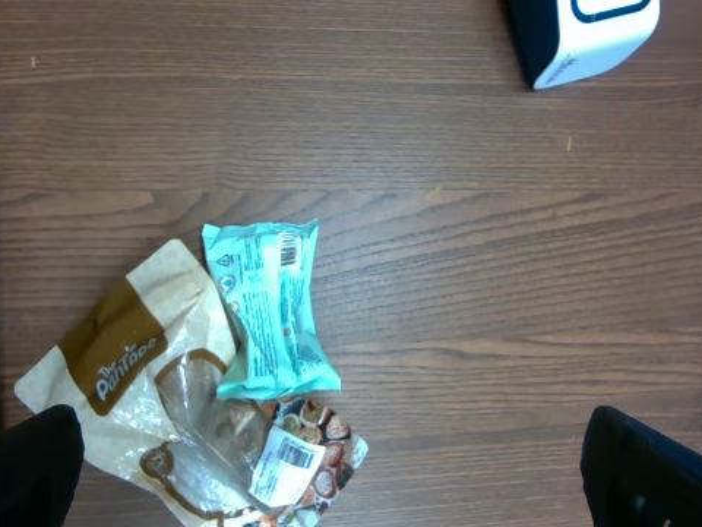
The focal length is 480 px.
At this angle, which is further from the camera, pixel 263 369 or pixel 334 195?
pixel 334 195

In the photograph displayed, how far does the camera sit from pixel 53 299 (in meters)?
0.324

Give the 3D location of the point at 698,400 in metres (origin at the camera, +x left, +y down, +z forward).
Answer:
(-0.302, 0.119, 0.426)

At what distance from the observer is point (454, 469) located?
1.233 ft

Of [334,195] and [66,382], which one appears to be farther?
[334,195]

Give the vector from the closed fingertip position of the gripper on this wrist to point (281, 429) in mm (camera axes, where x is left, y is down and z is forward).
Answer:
(40, 75, 215)

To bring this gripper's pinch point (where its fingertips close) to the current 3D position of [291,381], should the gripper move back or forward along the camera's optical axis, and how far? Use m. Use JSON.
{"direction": "forward", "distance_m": 0.224}

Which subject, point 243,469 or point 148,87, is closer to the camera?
point 243,469

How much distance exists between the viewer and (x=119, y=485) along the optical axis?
0.323 m

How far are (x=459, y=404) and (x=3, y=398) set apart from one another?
13.14 inches

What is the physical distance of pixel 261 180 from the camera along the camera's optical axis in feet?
1.186

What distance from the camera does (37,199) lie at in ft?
1.072

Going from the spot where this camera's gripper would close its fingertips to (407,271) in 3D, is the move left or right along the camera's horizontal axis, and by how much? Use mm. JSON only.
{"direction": "right", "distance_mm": 50}

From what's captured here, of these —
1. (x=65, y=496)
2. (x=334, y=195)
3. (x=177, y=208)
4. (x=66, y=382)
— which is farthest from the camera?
(x=334, y=195)

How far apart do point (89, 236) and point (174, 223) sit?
0.060 metres

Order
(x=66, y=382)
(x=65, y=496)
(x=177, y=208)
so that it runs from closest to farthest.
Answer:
(x=65, y=496)
(x=66, y=382)
(x=177, y=208)

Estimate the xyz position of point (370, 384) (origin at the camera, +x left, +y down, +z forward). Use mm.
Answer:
(-15, 93, 367)

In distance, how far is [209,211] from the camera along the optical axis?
0.352 metres

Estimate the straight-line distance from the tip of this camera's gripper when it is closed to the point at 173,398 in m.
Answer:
0.243

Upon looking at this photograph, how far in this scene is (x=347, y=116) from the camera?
0.380 meters

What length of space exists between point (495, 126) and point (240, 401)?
0.985 ft

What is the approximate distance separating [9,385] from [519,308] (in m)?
0.388

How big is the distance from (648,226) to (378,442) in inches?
11.92

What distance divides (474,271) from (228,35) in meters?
0.270

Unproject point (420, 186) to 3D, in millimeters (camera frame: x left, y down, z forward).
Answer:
(-56, -62, 388)

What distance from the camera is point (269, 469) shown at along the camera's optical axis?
12.06 inches

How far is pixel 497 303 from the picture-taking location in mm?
394
